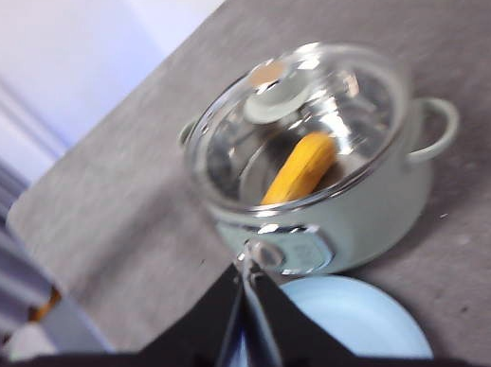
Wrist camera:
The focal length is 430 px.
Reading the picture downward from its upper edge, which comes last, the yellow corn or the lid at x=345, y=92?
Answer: the yellow corn
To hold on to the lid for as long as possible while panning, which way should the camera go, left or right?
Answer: right
